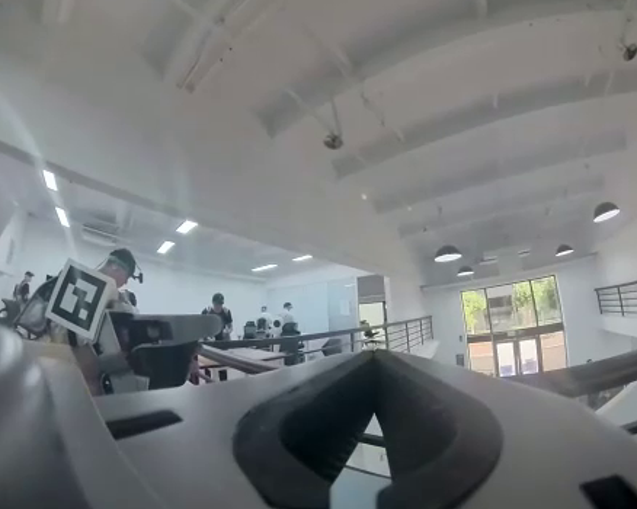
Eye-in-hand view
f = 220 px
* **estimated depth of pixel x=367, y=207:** 15 ft
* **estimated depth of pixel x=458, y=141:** 9 ft
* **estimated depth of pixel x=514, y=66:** 5 ft
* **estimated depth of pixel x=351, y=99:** 8 ft
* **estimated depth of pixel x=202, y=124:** 7 ft
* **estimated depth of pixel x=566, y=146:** 7 ft
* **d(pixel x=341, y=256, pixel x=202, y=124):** 9 ft
